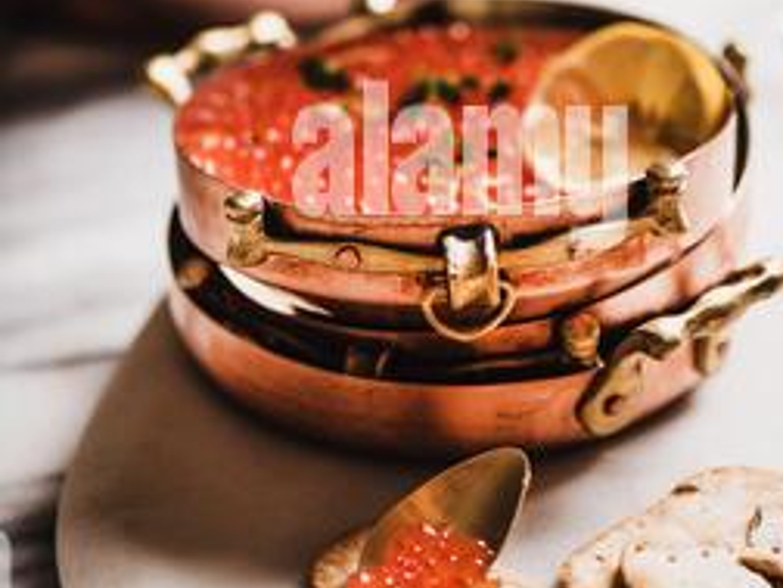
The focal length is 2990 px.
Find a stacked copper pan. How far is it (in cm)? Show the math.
Position in the image: (458, 275)
Opposite edges: (172, 256), (769, 294)
Apparent size = sqrt((769 - 172)^2 + (294 - 256)^2) = 598 px
Actual size: about 12.1 cm
Depth = focal length * actual size / apparent size = 2990 * 12.1 / 598 = 60.5 cm
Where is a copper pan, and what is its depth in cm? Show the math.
Position in the image: (458, 396)
Opposite edges: (222, 384), (719, 365)
Apparent size = sqrt((719 - 222)^2 + (384 - 365)^2) = 497 px
Actual size: about 10.2 cm
Depth = focal length * actual size / apparent size = 2990 * 10.2 / 497 = 61.4 cm
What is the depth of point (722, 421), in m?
0.63
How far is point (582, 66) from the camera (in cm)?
67.0
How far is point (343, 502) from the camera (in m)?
0.61
